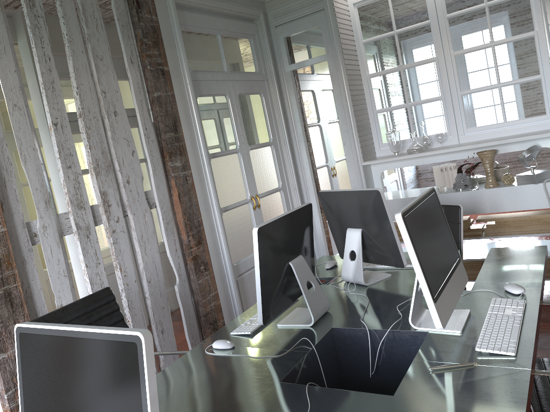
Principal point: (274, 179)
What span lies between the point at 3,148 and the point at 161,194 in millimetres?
1005

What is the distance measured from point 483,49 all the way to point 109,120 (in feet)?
9.52

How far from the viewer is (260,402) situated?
1.51 metres

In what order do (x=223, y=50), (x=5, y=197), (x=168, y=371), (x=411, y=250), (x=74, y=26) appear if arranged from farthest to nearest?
(x=223, y=50) → (x=74, y=26) → (x=5, y=197) → (x=168, y=371) → (x=411, y=250)

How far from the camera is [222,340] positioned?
78.9 inches

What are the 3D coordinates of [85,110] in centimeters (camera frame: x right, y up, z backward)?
(-105, 38, -264)

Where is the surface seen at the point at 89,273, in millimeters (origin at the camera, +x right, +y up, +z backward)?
(-987, -500, -2531)

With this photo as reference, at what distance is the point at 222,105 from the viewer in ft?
12.2

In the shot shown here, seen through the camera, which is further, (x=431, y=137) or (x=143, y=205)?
(x=431, y=137)

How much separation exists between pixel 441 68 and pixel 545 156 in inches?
146

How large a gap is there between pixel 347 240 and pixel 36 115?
2974 mm

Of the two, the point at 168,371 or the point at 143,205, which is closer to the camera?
the point at 168,371

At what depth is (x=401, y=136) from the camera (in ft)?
13.9

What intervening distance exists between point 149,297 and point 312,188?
2.00 m

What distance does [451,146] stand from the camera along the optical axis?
388cm

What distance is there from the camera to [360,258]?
2.40 m

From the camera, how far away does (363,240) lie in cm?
245

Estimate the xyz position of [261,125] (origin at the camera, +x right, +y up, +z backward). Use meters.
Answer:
(-0.11, 0.47, -4.14)

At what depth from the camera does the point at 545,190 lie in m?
3.42

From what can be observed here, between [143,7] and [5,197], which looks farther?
[143,7]

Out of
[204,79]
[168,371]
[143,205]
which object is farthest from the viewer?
[204,79]

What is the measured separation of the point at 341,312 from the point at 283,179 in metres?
2.27

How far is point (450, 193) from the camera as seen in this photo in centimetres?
377
